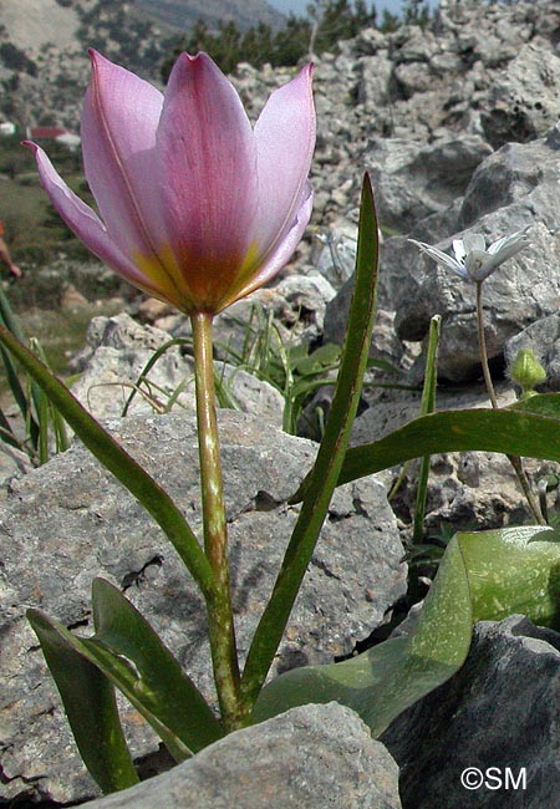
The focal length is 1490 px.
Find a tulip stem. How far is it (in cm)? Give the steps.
Location: (217, 529)
Edges: (198, 313), (228, 731)
Size in the image = √((228 - 198)² + (731 - 313)²) = 419 px
True size ≈ 9.1 cm
Depth = focal length × true size / size in the image = 1490 × 9.1 / 419 = 32.4 cm
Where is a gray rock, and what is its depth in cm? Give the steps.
Location: (278, 769)
Edges: (86, 804), (387, 754)
Size in the image = √((387 - 86)² + (804 - 754)²) = 305 px
True size ≈ 5.8 cm
Depth = focal length × true size / size in the image = 1490 × 5.8 / 305 = 28.3 cm
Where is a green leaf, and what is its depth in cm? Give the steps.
Location: (324, 454)
Edges: (253, 697), (368, 178)
Size in the image = √((368 - 253)² + (697 - 178)²) = 532 px
True size ≈ 11.3 cm
Depth = focal length × true size / size in the image = 1490 × 11.3 / 532 = 31.6 cm
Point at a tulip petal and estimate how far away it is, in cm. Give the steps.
Location: (207, 176)
Edges: (199, 54), (214, 300)
Size in the image = √((214 - 199)² + (300 - 54)²) = 246 px
True size ≈ 5.1 cm
Depth = focal length × true size / size in the image = 1490 × 5.1 / 246 = 30.9 cm
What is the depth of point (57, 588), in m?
0.422
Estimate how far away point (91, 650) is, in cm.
31.2
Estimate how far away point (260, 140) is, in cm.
31.6
